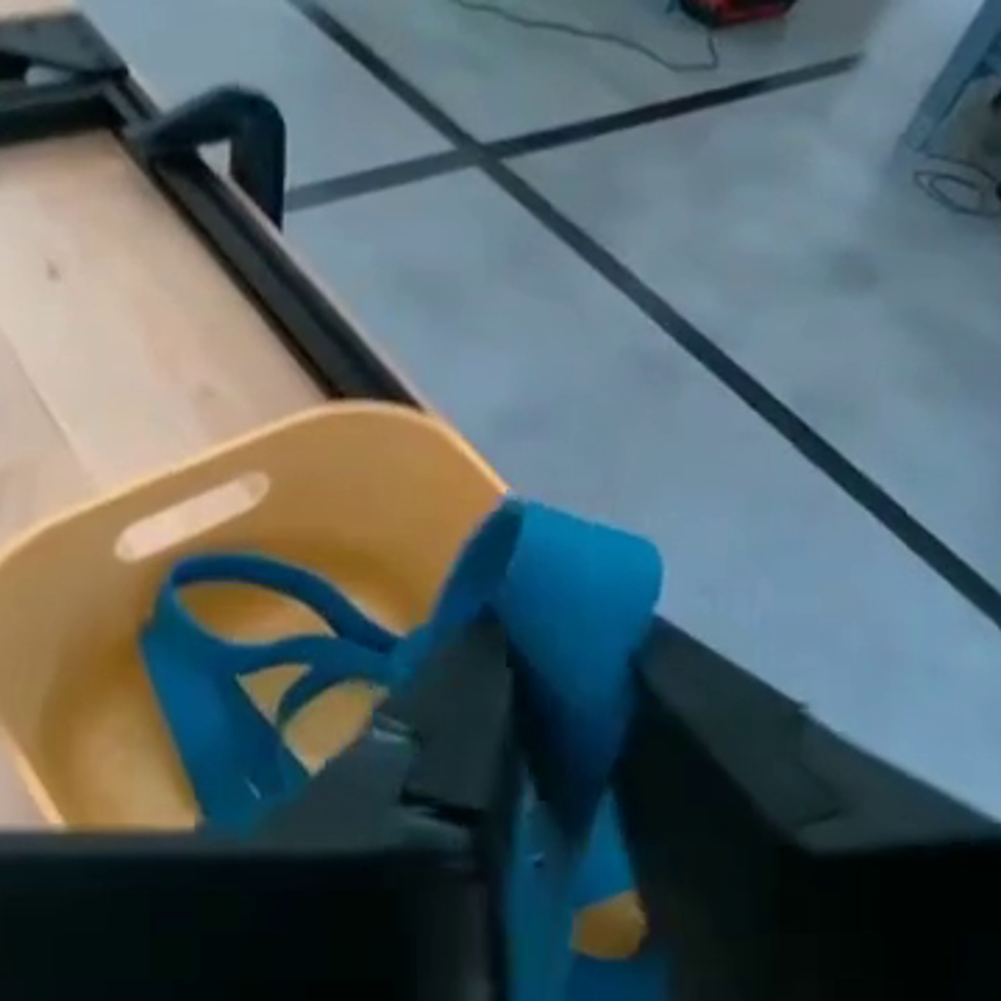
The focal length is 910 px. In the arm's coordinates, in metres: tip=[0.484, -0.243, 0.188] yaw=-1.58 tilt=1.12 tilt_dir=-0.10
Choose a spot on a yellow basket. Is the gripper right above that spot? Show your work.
Yellow basket: pixel (354, 490)
Going straight down, the gripper lands at: (547, 653)
Gap right in the picture ~ -0.022 m
Gap up in the picture ~ 0.132 m
Picture right, in the arm's axes = (cos(yaw), sin(yaw)) = (cos(-1.58), sin(-1.58)) = (-0.009, -1.000)
Picture up, in the arm's axes = (-sin(yaw), cos(yaw)) = (1.000, -0.009)
Move = gap right * picture right + gap up * picture up = -0.022 * (-0.009, -1.000) + 0.132 * (1.000, -0.009) = (0.132, 0.021) m
Target = tip + move = (0.484, -0.243) + (0.132, 0.021) = (0.616, -0.222) m
Distance to move = sqrt(0.132**2 + 0.021**2) = 0.134 m
Lined up (within 0.02 m)? 0.134 >= 0.02, so no
